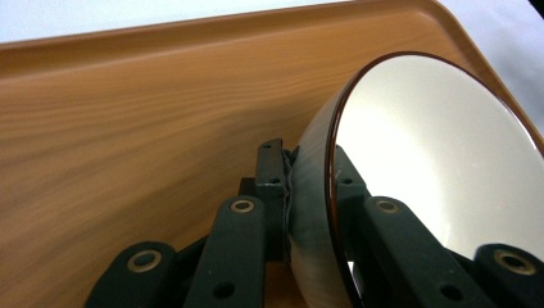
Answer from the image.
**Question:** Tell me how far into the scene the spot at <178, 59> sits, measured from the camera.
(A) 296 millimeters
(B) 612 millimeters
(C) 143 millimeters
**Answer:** (C) 143 millimeters

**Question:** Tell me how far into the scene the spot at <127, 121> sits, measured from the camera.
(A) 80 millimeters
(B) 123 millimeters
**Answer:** (B) 123 millimeters

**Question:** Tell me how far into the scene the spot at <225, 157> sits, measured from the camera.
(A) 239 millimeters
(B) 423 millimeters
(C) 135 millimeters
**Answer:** (C) 135 millimeters

